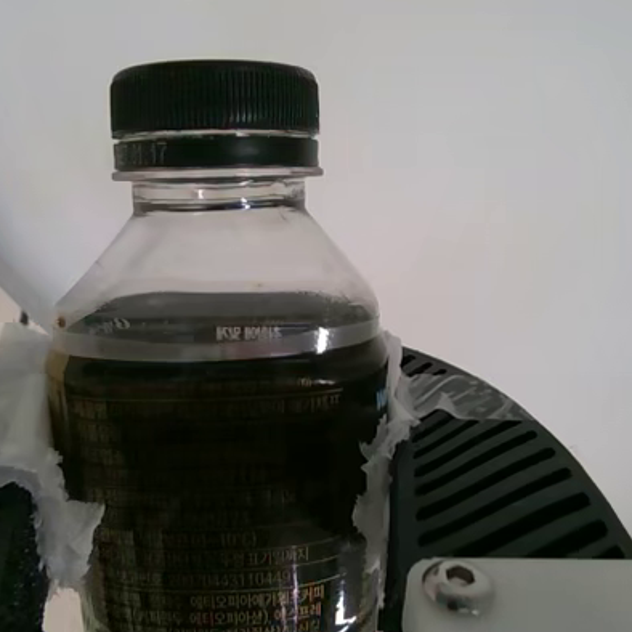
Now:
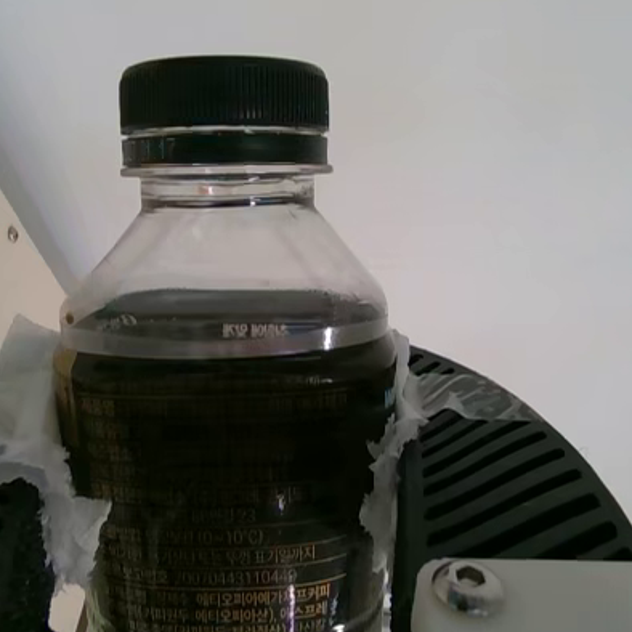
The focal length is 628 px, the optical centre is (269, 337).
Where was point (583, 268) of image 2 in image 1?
[519, 166]
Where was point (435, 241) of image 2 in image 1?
[359, 163]
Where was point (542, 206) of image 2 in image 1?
[461, 104]
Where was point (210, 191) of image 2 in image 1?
moved
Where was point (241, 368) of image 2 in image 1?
moved
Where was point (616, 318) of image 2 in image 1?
[567, 214]
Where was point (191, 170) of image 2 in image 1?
moved
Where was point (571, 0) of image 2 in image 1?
out of view
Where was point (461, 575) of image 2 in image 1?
on the gripper
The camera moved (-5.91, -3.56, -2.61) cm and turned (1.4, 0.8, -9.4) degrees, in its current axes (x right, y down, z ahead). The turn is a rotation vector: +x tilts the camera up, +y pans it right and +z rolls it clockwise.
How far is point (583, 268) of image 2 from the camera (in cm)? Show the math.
Same point in image 1: (519, 166)
Lens distortion: small
Without the rotation = (519, 166) rotated by (-1.4, -0.8, 9.4) degrees = (531, 225)
Disparity in x = 531 - 583 = -52 px
Pixels from centre = 531 - 269 = 262 px
Depth = (focal length * move right - pixels from centre * move ahead) / disparity = (628 * (-5.91) - 262 * (-2.61)) / (-52) = (-3711.48 - (-683.82)) / (-52) = -3027.66 / (-52) = 58.2 cm
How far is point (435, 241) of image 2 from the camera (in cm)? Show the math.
Same point in image 1: (359, 163)
Lens distortion: small
Without the rotation = (359, 163) rotated by (-1.4, -0.8, 9.4) degrees = (375, 196)
Disparity in x = 375 - 435 = -60 px
Pixels from centre = 375 - 269 = 106 px
Depth = (focal length * move right - pixels from centre * move ahead) / disparity = (628 * (-5.91) - 106 * (-2.61)) / (-60) = (-3711.48 - (-276.66)) / (-60) = -3434.82 / (-60) = 57.2 cm
